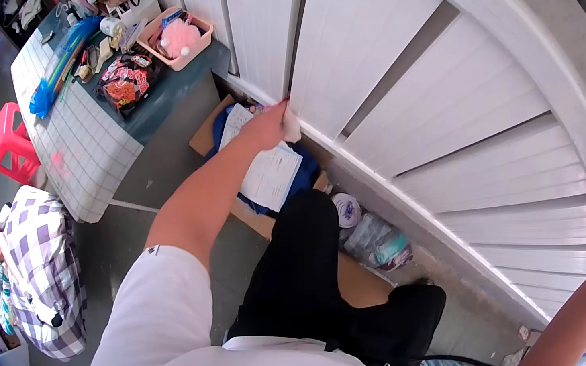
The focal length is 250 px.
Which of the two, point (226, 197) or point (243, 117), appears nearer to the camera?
point (226, 197)

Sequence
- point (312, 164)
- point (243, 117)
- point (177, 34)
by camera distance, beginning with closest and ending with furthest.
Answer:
point (177, 34) < point (243, 117) < point (312, 164)

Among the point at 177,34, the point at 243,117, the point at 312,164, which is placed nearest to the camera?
the point at 177,34

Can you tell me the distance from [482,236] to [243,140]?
0.641 m

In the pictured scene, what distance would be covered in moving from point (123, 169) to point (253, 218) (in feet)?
1.894

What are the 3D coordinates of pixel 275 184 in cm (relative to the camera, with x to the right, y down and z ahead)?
(-5.5, 0.6, 77.9)

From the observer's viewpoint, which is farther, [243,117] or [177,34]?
[243,117]

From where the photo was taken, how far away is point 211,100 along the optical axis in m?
0.746

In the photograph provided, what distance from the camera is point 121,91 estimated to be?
377 mm

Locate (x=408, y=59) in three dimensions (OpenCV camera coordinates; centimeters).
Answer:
(13.4, -15.1, 24.5)

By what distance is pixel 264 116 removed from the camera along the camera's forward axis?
0.522m

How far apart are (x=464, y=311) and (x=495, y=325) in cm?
41.3

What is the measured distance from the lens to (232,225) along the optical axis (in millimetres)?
989

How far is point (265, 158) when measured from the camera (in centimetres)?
79.4

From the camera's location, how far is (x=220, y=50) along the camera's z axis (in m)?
0.484

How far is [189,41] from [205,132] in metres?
0.422

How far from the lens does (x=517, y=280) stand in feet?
1.747

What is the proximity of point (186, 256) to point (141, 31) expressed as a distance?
0.470 m

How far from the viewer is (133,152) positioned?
44.6cm

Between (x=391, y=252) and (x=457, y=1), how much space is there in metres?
1.010

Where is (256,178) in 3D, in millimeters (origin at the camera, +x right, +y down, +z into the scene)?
(-121, -16, 809)

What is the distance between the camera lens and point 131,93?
38.8cm
